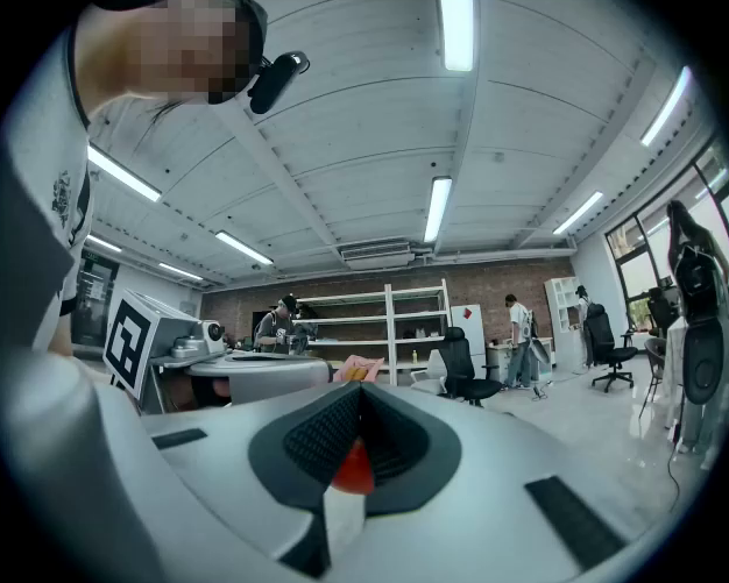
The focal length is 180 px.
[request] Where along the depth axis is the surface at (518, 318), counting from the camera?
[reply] Roughly 2.02 m.
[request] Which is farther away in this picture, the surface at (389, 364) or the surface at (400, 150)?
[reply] The surface at (389, 364).
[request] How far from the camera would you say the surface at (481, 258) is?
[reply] Roughly 2.85 m.
